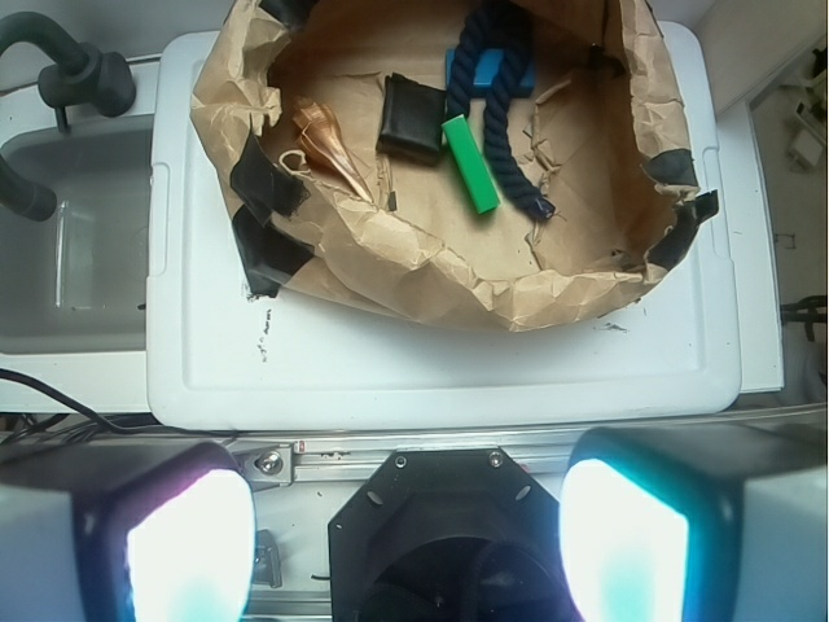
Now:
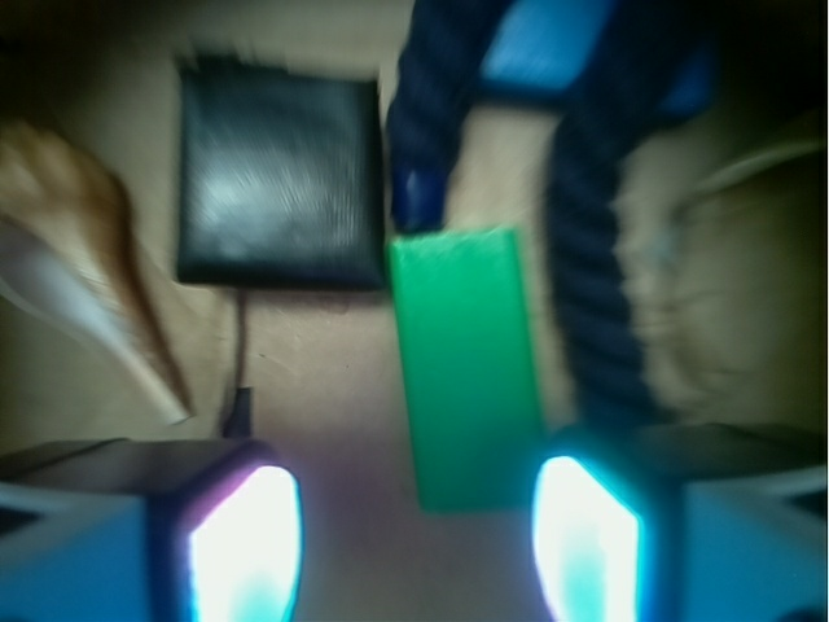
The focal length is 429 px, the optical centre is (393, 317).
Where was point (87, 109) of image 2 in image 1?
[317, 98]
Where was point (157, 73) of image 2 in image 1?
[344, 85]
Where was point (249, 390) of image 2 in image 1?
[394, 192]
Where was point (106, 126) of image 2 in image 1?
[326, 104]
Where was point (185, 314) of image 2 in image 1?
[366, 167]
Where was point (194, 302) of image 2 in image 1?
[369, 163]
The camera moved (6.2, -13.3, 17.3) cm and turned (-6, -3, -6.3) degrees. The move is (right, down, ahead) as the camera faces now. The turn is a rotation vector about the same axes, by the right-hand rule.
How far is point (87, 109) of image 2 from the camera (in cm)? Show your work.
Match in image 1: (317, 98)
Lens distortion: too large to triangulate
Depth: about 10.7 cm
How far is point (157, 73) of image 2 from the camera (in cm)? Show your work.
Match in image 1: (344, 85)
Lens distortion: too large to triangulate
Depth: about 10.7 cm
